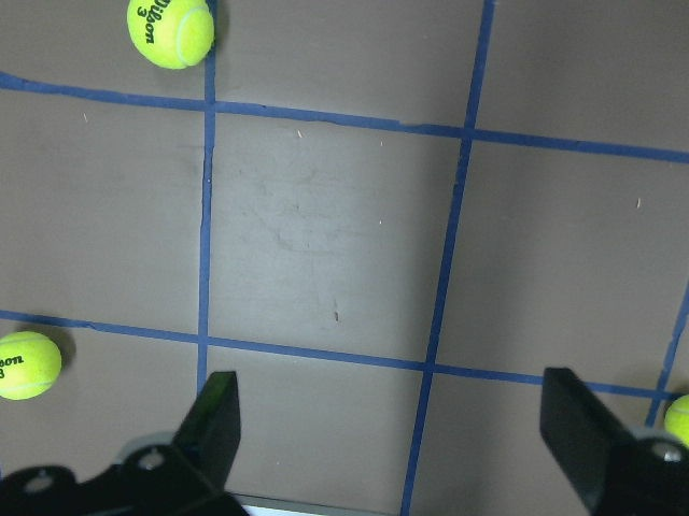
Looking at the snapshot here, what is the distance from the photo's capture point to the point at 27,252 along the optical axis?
510mm

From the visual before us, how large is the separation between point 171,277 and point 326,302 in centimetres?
15.9

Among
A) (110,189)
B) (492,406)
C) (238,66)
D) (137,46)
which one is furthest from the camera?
(492,406)

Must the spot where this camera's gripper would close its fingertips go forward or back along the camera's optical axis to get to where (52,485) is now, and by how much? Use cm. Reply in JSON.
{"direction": "back", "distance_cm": 6.8}

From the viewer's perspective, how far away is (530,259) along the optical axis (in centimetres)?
48.7

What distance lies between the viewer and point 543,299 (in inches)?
19.60

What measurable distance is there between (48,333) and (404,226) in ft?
1.285

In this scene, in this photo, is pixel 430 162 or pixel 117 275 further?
pixel 117 275

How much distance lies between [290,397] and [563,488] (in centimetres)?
31.9

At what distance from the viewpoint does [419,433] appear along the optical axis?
0.545m

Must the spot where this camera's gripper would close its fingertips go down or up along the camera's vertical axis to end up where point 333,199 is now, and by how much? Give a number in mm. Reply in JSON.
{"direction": "up", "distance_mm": 93}

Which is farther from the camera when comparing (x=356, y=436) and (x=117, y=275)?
(x=356, y=436)

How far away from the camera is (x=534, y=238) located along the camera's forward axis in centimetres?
48.1

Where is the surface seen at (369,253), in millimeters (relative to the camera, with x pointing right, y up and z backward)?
(16, 3, -493)

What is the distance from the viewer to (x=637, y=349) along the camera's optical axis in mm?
508

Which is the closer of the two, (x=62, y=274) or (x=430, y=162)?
(x=430, y=162)

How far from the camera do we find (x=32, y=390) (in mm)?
500

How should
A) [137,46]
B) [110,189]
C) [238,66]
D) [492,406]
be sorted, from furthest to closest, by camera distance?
[492,406], [110,189], [238,66], [137,46]

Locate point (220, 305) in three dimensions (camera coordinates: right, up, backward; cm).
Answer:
(-13.6, -5.1, -51.6)

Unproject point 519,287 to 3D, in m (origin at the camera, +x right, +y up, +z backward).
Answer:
(0.163, -0.031, -0.495)

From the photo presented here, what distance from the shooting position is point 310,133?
1.526 feet

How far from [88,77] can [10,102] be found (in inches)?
3.24

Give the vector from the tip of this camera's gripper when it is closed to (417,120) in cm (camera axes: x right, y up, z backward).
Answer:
(4.6, 16.2, -29.8)

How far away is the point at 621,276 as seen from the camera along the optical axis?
0.488 m

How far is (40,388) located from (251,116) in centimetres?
34.5

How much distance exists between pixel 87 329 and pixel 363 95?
0.373 metres

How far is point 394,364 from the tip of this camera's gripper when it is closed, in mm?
374
